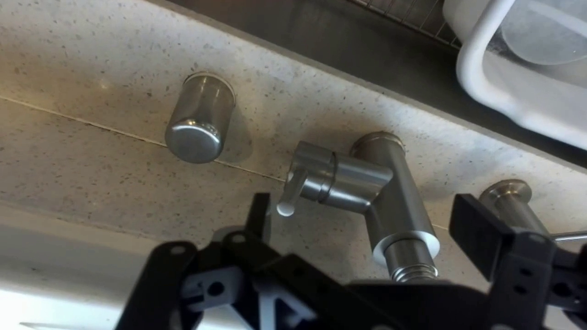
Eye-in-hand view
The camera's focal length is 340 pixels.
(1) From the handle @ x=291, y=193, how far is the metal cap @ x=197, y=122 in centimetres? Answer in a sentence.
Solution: The estimated distance from the metal cap to the handle is 8.4 cm.
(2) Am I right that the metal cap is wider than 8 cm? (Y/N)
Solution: N
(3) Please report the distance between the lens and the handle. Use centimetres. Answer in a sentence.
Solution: Along the camera's viewing axis, the handle is 22.0 cm out.
